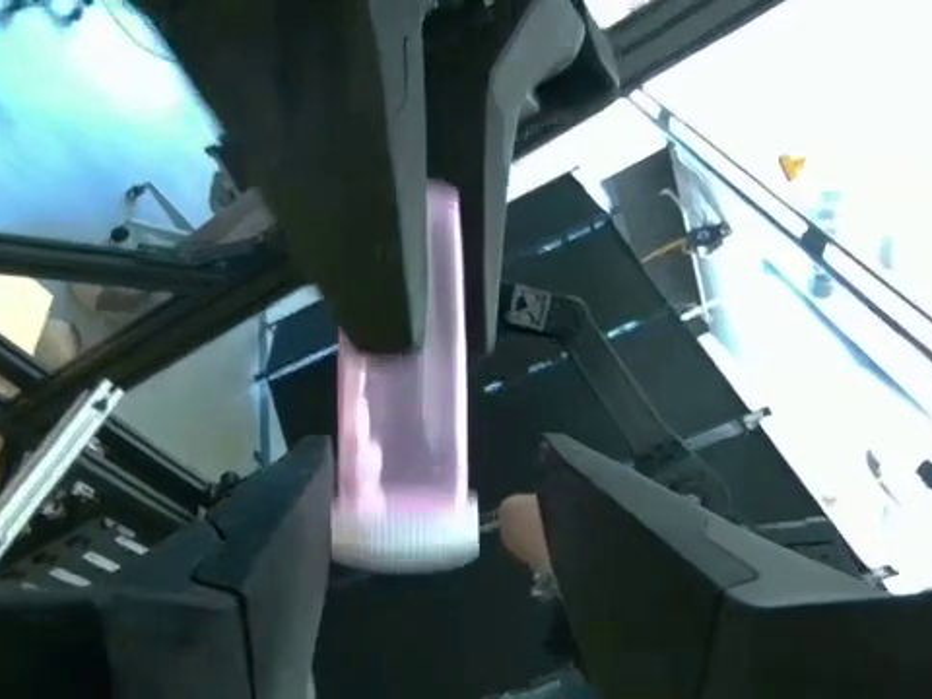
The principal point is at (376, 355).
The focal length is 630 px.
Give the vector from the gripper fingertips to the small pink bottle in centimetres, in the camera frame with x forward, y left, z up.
(-0.9, 0.6, -0.5)

